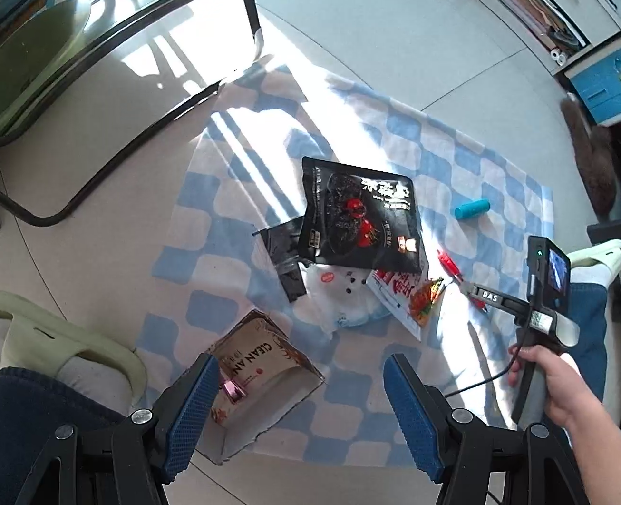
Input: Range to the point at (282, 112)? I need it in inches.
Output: 14.8 in.
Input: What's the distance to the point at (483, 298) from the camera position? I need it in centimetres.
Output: 35.7 cm.
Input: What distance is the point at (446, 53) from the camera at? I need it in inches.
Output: 19.3 in.
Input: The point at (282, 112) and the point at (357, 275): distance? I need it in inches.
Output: 9.5 in.
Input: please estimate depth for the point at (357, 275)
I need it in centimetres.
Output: 33.0 cm.
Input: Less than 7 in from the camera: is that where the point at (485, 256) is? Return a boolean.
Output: False
